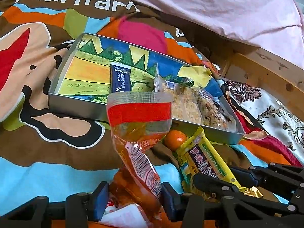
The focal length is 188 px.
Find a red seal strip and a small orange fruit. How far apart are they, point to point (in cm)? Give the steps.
Red seal strip: at (139, 112), depth ≈ 11.5 cm
Small orange fruit: at (174, 138), depth ≈ 25.9 cm
Difference in the image plane ≈ 5.4 cm
Depth difference = 25.9 - 11.5 = 14.4 cm
Straight-line distance = sqrt(difference in the image plane^2 + depth difference^2) = sqrt(5.4^2 + 14.4^2) = 15.4 cm
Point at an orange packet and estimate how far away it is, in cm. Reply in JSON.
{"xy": [138, 165], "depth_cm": 12.3}
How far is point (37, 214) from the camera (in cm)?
7.3
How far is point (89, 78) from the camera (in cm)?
32.0
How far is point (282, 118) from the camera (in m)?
0.34
